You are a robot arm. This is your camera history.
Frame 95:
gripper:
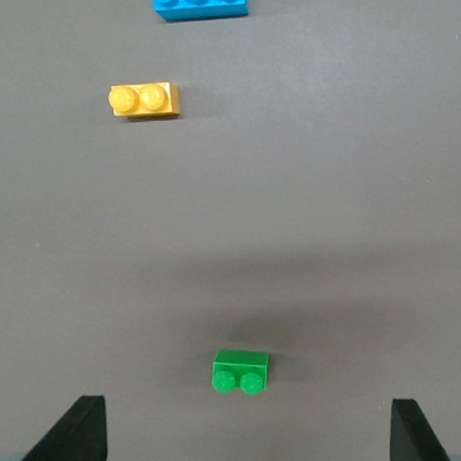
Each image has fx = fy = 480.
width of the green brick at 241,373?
Around 4.5 cm across.
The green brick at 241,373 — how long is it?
I'd say 6.4 cm.
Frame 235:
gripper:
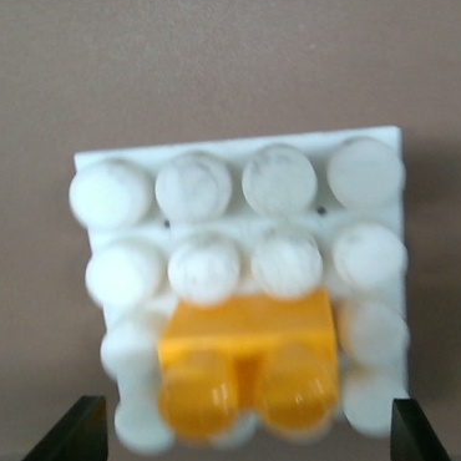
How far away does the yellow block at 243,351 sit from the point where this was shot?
Maybe 16.7 cm.
